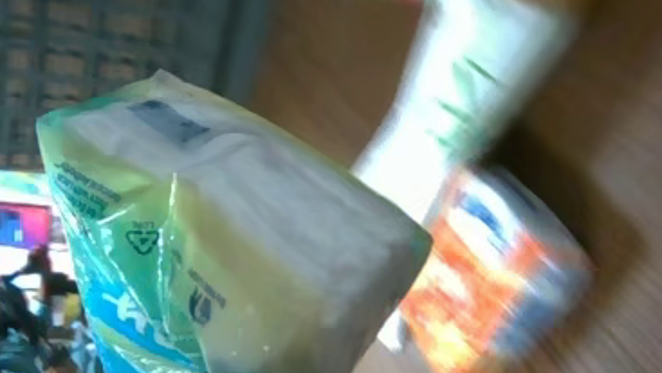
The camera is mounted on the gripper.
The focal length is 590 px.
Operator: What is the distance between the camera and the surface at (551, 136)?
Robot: approx. 235 mm
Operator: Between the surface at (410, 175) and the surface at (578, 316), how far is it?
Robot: approx. 83 mm
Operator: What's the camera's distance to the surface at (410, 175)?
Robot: approx. 256 mm
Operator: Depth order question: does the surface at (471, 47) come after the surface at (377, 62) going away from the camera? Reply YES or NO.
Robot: NO
